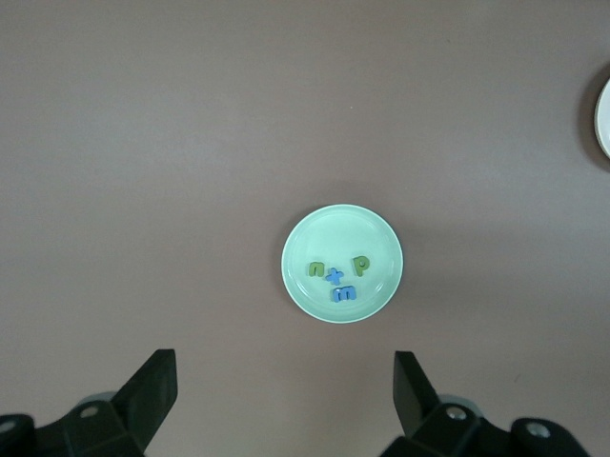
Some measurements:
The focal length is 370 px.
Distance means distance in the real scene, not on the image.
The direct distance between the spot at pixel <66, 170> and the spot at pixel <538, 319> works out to 33in.
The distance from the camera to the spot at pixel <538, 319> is 26in.
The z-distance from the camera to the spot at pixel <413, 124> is 24in.
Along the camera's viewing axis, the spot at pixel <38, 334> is 25in out.
